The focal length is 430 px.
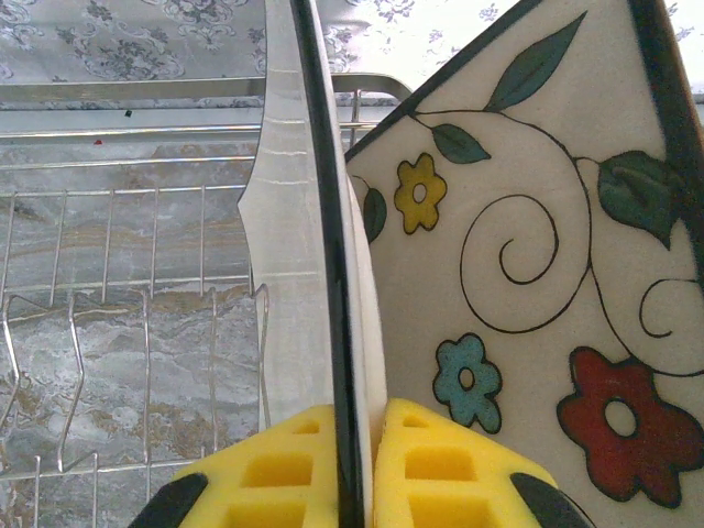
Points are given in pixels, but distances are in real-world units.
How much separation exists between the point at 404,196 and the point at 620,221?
9.9cm

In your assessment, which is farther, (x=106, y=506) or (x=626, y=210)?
(x=106, y=506)

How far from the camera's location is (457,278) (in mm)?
166

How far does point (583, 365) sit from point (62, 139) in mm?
360

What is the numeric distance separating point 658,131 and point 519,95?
4.9 centimetres

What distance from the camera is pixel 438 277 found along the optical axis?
0.175 m

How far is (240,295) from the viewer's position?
0.971 ft

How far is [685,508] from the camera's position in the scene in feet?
0.308

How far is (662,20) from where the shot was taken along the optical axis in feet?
0.332

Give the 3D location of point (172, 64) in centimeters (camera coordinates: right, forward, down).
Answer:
(-12.4, 29.2, -13.7)

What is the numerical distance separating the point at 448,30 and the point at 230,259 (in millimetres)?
210

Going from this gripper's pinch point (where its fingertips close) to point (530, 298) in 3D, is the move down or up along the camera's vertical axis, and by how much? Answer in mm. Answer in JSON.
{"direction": "up", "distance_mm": 25}

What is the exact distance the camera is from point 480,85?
152mm

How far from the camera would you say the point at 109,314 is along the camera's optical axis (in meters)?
0.289

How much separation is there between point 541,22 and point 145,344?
11.00 inches

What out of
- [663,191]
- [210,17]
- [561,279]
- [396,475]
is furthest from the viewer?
[210,17]

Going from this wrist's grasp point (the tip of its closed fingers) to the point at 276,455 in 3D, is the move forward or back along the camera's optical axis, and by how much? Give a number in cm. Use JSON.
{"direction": "back", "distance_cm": 2.3}

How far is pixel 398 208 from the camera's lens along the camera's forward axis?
0.199m

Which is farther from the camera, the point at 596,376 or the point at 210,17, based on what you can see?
the point at 210,17

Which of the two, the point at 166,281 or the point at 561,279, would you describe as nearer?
the point at 561,279

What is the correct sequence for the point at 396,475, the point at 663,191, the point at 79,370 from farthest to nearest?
the point at 79,370 → the point at 663,191 → the point at 396,475

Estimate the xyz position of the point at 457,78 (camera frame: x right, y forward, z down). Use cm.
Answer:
(3.9, 16.1, -7.0)

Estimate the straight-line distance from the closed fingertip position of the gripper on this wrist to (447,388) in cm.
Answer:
8.3

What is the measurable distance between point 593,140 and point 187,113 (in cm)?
29.9

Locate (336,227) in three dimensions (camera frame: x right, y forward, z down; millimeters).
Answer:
(-3, 62, -5)

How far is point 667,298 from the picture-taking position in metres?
0.097

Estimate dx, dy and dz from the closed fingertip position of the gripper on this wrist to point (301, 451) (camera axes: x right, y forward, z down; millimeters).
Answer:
(-10, -23, -4)
